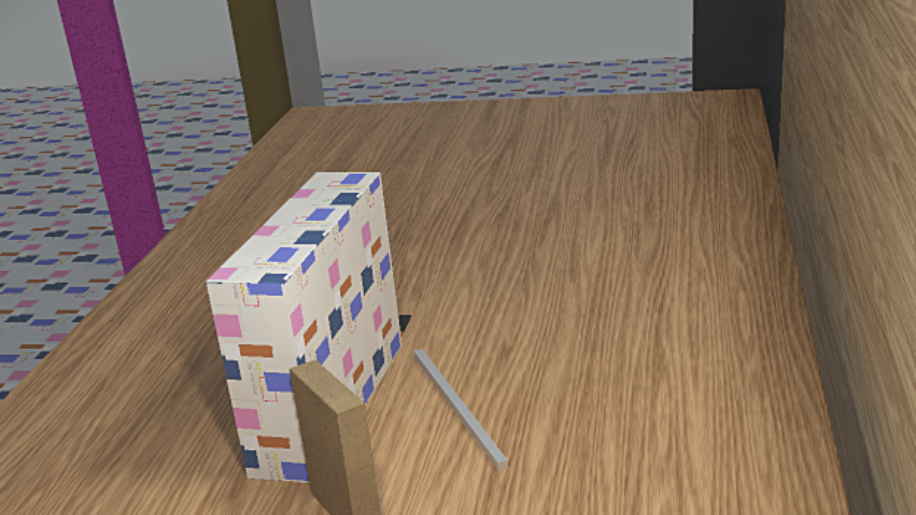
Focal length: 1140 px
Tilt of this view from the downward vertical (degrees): 66
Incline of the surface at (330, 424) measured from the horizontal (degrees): 90
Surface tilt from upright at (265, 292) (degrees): 0
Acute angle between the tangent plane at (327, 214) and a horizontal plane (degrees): 0
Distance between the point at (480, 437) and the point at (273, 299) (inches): 9.3
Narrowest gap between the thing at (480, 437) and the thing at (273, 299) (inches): 0.8
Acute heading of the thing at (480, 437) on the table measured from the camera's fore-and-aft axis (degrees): 18
